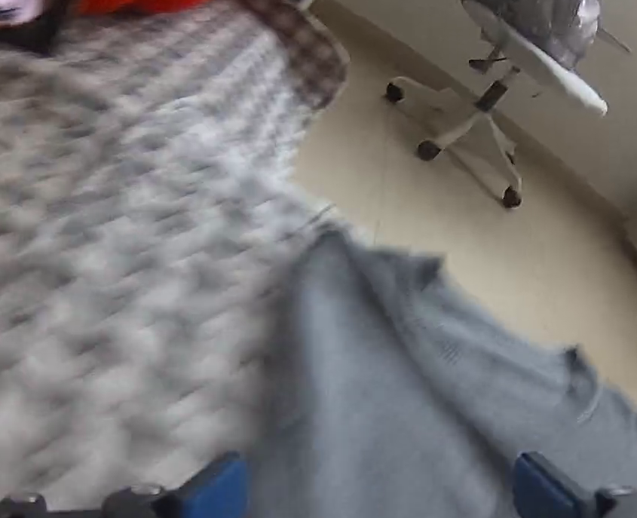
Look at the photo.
Please tell me the depth of pixel (574, 411) as seen from the camera. Measure in cm.
Answer: roughly 37.1 centimeters
Okay, pixel (597, 72) versus pixel (166, 248): which one's closer to the camera?
Answer: pixel (166, 248)
distance from camera to pixel (629, 227) in cm?
Answer: roughly 229.4 centimeters
Looking at this photo, what's the depth of pixel (549, 113) in cm?
Answer: roughly 216.0 centimeters
Depth reading at pixel (233, 274) in cm?
Answer: roughly 28.9 centimeters
Distance of pixel (386, 353) from camera < 10 centimeters? True or false?
Answer: false
